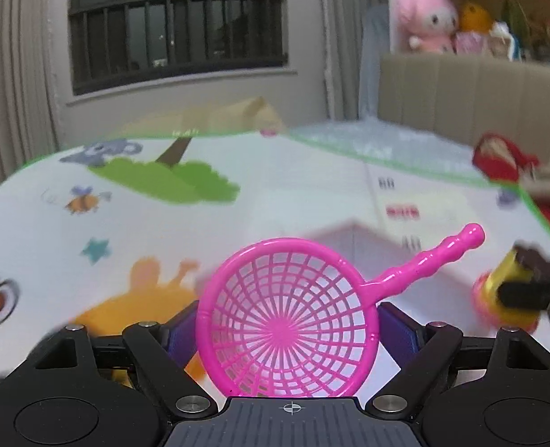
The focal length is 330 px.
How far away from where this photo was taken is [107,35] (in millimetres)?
1600

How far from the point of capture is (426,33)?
1.228 meters

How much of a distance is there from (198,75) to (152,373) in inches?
83.07

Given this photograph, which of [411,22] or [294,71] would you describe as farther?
[294,71]

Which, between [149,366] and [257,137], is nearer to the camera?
[149,366]

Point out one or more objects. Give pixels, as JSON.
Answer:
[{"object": "pink net scoop", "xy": [288, 319]}]

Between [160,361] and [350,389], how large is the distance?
86 millimetres

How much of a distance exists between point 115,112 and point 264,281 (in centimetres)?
198.3

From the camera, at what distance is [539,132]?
2.533 ft

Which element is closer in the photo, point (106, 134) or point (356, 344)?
point (356, 344)

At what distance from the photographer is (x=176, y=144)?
0.702 metres

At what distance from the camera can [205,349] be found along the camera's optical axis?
0.125 m

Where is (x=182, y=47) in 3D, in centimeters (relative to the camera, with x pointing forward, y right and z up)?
(185.4, -59.5, 111.3)

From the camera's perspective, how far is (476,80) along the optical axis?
3.120 ft

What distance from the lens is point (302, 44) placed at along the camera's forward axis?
203.4 cm

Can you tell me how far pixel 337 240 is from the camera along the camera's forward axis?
366mm

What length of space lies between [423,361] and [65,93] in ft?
6.898

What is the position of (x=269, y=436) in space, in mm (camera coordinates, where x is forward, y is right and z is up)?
(52, -1, -39)
